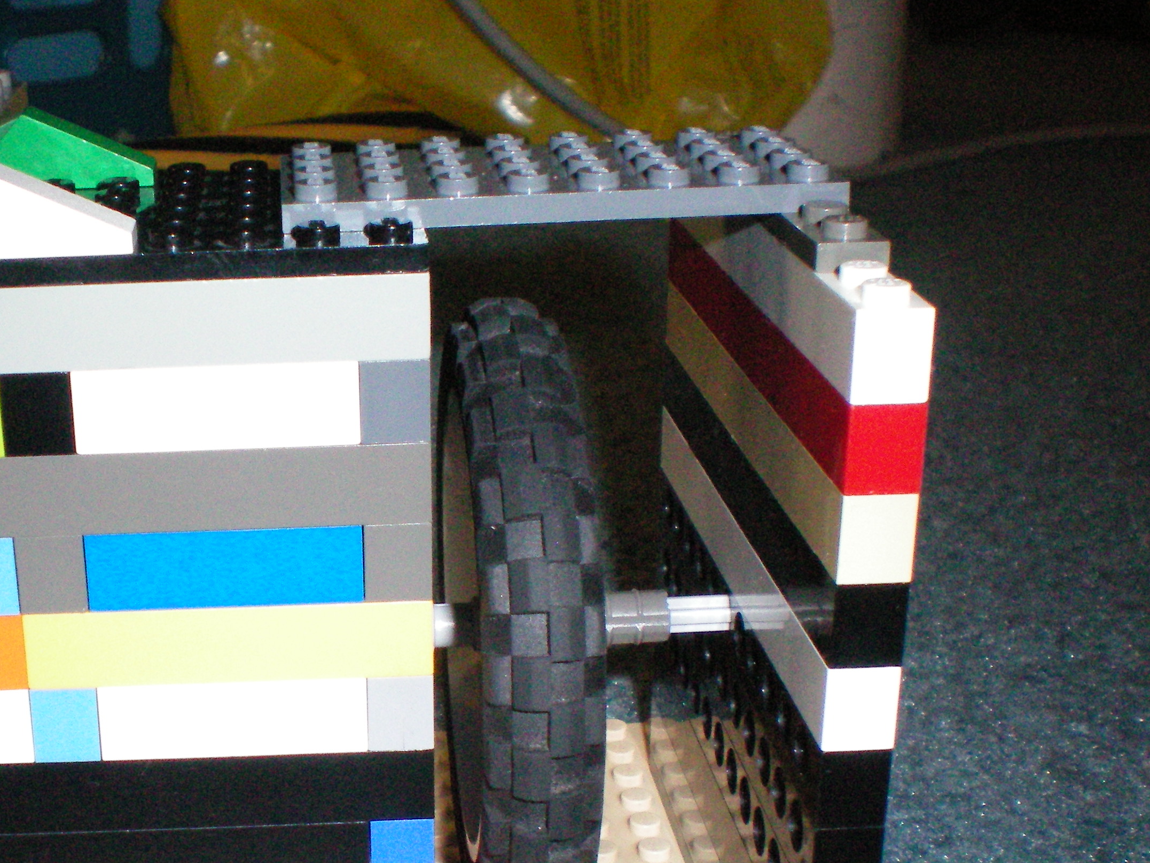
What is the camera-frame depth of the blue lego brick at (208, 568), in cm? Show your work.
Edges: (86, 573), (363, 564)
Physical size across the view: about 3.2 cm
Size in the image = sqrt((363 - 86)^2 + (573 - 564)^2) = 277 px
Focal length: about 1910 px
Distance = focal length * physical size / size in the image = 1910 * 3.2 / 277 = 22.1 cm
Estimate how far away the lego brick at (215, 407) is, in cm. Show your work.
Edges: (72, 412), (360, 403)
Physical size across the view: about 3.3 cm
Size in the image = sqrt((360 - 72)^2 + (412 - 403)^2) = 288 px
Distance = focal length * physical size / size in the image = 1910 * 3.3 / 288 = 21.9 cm
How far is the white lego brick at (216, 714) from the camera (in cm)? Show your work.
Edges: (99, 724), (367, 714)
Physical size across the view: about 3.3 cm
Size in the image = sqrt((367 - 99)^2 + (724 - 714)^2) = 268 px
Distance = focal length * physical size / size in the image = 1910 * 3.3 / 268 = 23.5 cm
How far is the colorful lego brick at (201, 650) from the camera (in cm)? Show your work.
Edges: (26, 650), (431, 637)
Physical size across the view: about 4.9 cm
Size in the image = sqrt((431 - 26)^2 + (650 - 637)^2) = 405 px
Distance = focal length * physical size / size in the image = 1910 * 4.9 / 405 = 23.1 cm
